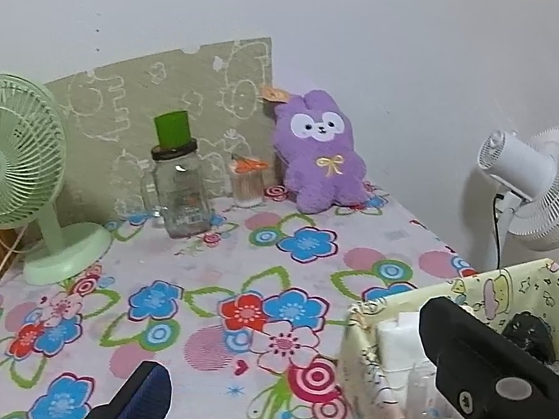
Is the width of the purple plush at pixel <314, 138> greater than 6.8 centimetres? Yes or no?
Yes.
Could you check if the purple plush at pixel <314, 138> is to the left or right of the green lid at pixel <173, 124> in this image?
Right.
